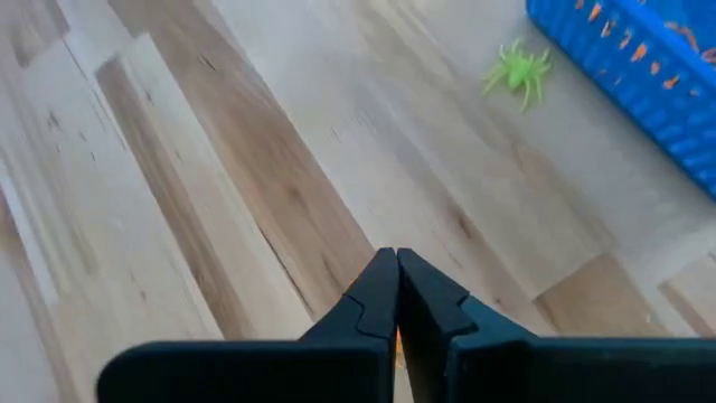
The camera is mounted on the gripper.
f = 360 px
The direct distance between the spot at pixel x=449, y=188 and the green spider at x=517, y=69 works out to 7 centimetres.
The z-distance from the camera to the green spider at x=517, y=69 is 17 centimetres.
The spot at pixel x=482, y=29 has a depth from the camera of 18 centimetres.
The estimated distance from the spot at pixel x=653, y=303 to the spot at pixel x=575, y=302 is 3 centimetres.
The image puts the spot at pixel x=321, y=266 at a depth of 18 centimetres.
The distance from the camera to the spot at pixel x=449, y=188 is 17 centimetres.
